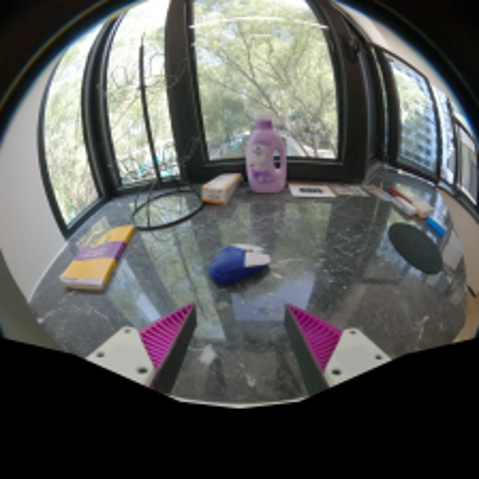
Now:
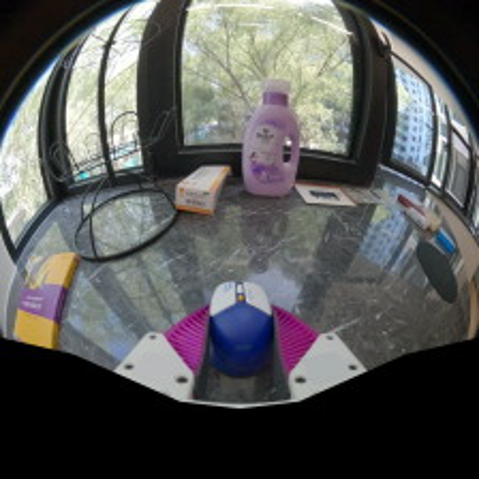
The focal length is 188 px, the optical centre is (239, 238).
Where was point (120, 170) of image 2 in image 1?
[164, 177]
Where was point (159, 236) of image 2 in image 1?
[190, 216]
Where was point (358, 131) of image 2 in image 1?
[341, 135]
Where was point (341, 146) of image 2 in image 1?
[330, 151]
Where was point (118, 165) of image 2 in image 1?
[161, 174]
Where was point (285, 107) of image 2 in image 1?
[270, 130]
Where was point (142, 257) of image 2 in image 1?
[179, 226]
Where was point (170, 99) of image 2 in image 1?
[195, 127]
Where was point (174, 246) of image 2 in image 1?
[199, 221]
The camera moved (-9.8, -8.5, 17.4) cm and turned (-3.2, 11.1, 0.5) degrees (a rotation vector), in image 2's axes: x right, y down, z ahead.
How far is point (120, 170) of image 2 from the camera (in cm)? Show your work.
In image 1: (164, 177)
Lens distortion: too large to triangulate
Depth by eye ~ 48.0 cm
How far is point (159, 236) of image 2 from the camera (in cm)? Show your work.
In image 1: (190, 216)
Lens distortion: too large to triangulate
Depth by eye ~ 29.8 cm
